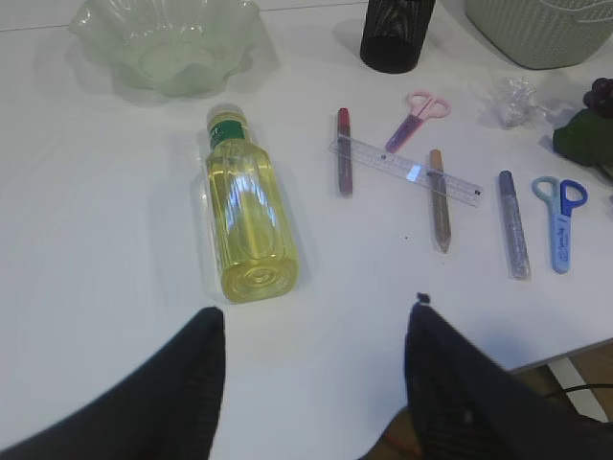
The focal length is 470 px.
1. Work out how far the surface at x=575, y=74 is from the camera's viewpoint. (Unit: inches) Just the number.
25.5
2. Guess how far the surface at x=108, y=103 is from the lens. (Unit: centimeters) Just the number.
53.9
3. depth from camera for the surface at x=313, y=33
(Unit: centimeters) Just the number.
66.6
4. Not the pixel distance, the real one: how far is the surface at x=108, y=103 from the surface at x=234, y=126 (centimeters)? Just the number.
18.4
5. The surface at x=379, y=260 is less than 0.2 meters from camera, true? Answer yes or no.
No.
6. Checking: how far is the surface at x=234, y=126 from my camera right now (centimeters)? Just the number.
45.1
